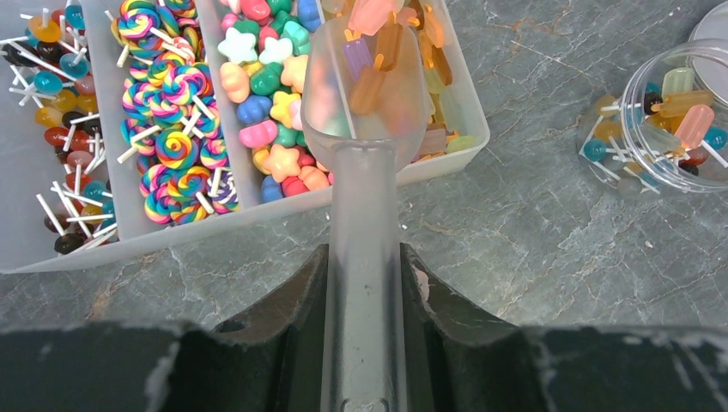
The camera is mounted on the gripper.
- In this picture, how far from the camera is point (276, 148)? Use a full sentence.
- From the viewpoint of this photo, point (276, 148) is 233 mm away.
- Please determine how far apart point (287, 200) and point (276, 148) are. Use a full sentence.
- The segment joining point (287, 200) and point (276, 148) has a length of 45 mm.
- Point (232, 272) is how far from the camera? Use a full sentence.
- The scene depth at point (232, 272) is 257 mm.
